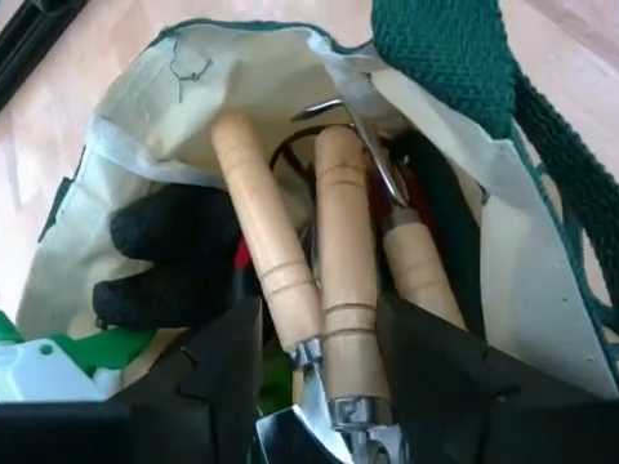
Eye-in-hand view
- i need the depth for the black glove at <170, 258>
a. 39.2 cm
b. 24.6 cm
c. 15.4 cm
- c
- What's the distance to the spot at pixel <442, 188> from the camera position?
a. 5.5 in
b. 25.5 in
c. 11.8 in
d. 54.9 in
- a
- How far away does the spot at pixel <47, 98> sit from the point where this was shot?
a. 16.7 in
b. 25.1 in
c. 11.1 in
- a
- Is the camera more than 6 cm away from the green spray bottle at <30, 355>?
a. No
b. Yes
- b
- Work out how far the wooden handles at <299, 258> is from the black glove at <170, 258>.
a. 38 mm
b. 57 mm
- b
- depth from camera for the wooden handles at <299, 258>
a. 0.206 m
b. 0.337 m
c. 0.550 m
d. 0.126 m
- d
